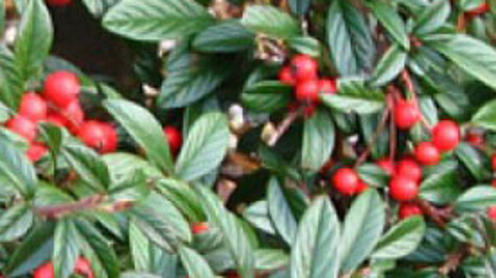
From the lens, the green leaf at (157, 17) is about 29.3 inches away.
